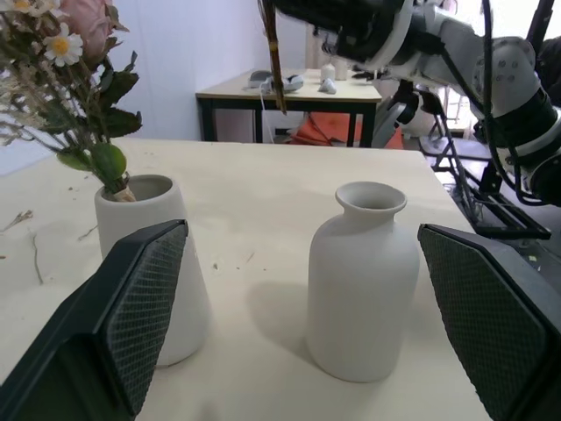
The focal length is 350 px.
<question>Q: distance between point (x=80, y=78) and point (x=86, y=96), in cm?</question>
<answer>1.1 cm</answer>
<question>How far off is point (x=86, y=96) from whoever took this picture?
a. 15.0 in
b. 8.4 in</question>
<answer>b</answer>
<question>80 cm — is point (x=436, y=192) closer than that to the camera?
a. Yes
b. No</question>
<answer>a</answer>
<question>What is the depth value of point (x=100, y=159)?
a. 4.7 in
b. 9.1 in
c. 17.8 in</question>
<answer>b</answer>
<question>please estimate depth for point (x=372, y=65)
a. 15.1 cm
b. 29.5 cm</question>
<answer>b</answer>
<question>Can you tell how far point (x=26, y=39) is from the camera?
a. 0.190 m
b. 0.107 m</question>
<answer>a</answer>
